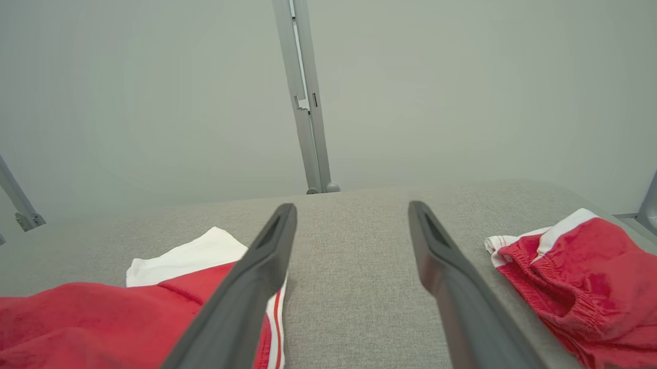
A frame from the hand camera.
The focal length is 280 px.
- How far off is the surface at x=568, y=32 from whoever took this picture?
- approximately 60.1 cm
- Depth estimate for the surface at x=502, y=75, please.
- approximately 65.8 cm
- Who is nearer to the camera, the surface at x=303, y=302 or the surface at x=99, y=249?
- the surface at x=303, y=302
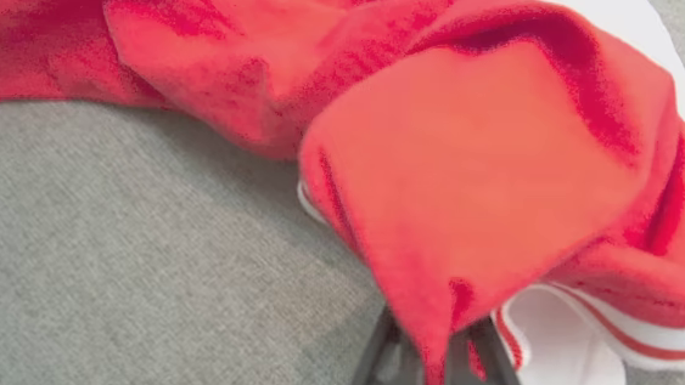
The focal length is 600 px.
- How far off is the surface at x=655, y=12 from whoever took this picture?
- approximately 30.7 cm
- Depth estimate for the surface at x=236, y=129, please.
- approximately 21.3 cm
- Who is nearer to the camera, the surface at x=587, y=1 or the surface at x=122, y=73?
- the surface at x=122, y=73
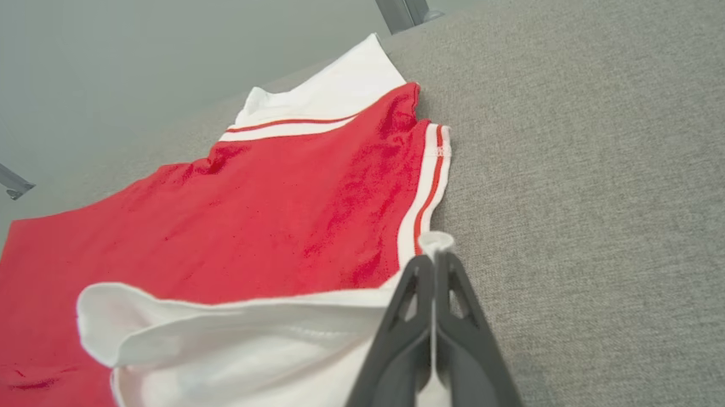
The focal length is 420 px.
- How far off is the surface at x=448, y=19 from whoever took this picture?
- approximately 36.2 cm
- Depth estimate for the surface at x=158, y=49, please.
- approximately 76.9 cm
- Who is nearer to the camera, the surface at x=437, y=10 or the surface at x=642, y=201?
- the surface at x=642, y=201
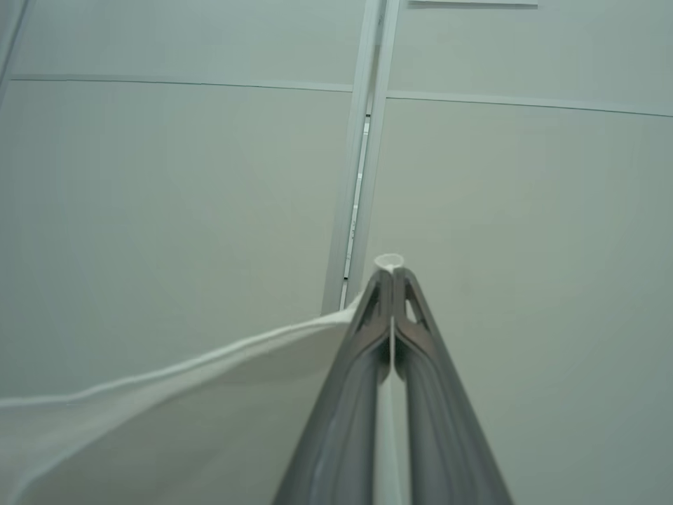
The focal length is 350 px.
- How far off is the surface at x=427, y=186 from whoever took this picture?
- approximately 73.2 cm
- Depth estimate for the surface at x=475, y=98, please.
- approximately 73.5 cm
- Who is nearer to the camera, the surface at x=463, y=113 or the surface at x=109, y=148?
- the surface at x=463, y=113
